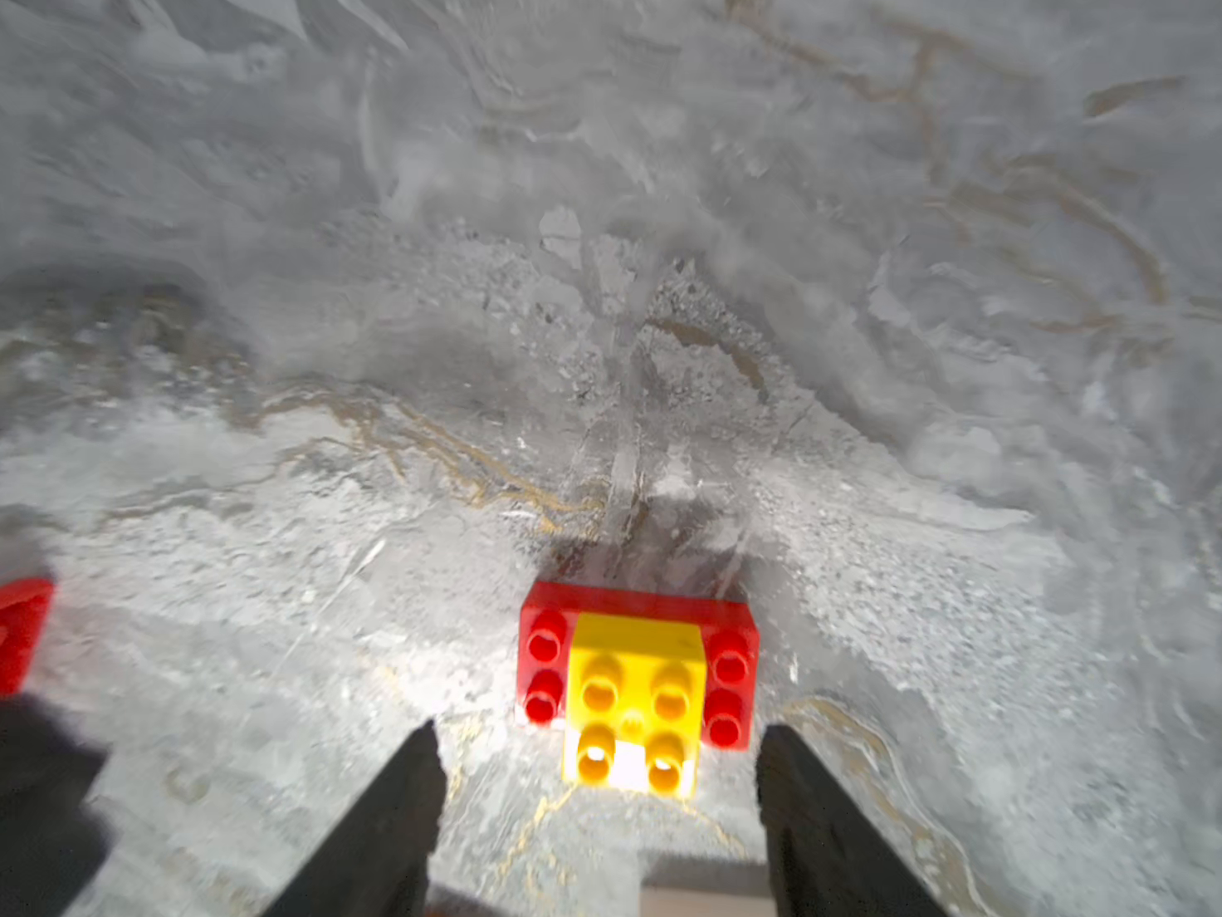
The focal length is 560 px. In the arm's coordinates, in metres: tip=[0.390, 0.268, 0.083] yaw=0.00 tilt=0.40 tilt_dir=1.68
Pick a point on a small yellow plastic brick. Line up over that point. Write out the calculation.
Small yellow plastic brick: at (639, 664)
Where the gripper would land: (618, 658)
Error right in the image: about 0.005 m
Error up in the image: about -0.001 m
Image right, in the arm's axes = (cos(yaw), sin(yaw)) = (cos(0.00), sin(0.00)) = (1.000, 0.000)
Image up, in the arm's axes = (-sin(yaw), cos(yaw)) = (0.000, 1.000)
Move = error right * image right + error up * image up = 0.005 * (1.000, 0.000) + (-0.001) * (0.000, 1.000) = (0.005, -0.001) m
Target = tip + move = (0.390, 0.268) + (0.005, -0.001) = (0.395, 0.267) m
Distance to move = sqrt(0.005^2 + (-0.001)^2) = 0.005 m
Already lined up (within 0.02 m)? 0.005 < 0.02, so yes
